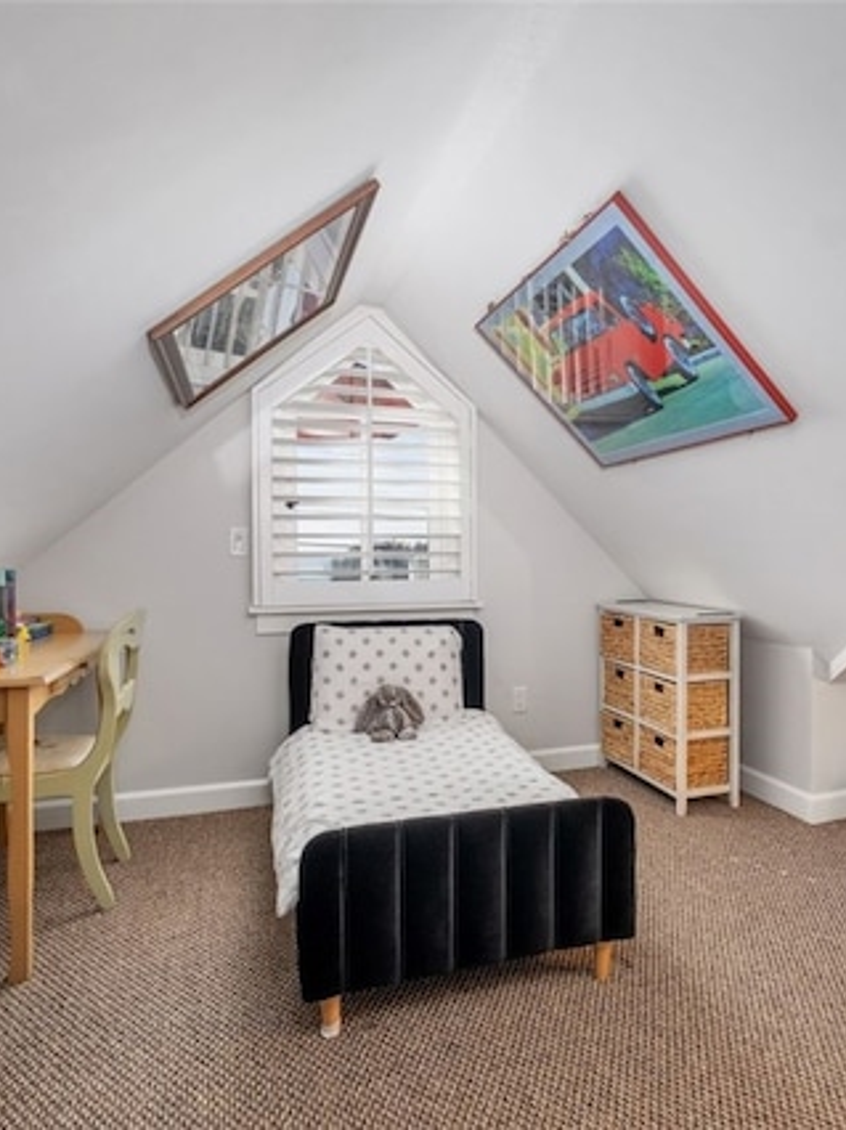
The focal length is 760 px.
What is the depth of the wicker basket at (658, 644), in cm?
338.3
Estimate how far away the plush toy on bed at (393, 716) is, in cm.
301.4
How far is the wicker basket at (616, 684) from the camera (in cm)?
371.5
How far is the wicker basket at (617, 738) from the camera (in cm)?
374.4
